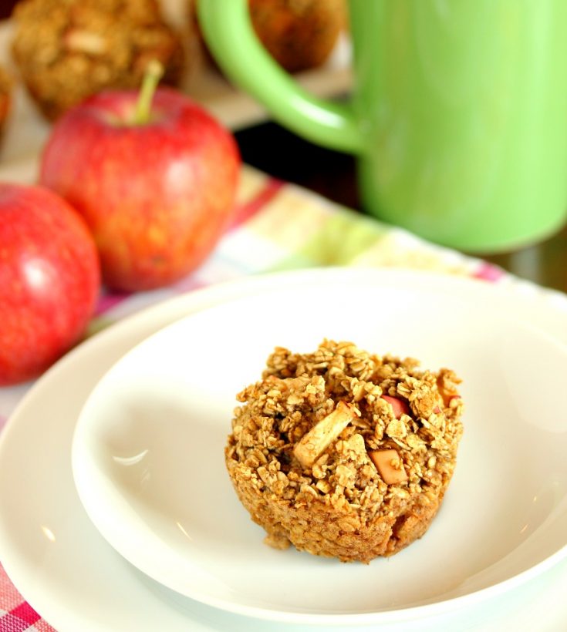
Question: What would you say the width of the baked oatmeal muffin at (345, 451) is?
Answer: 66 mm

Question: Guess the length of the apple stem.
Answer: 25 mm

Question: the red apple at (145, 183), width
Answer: 72 mm

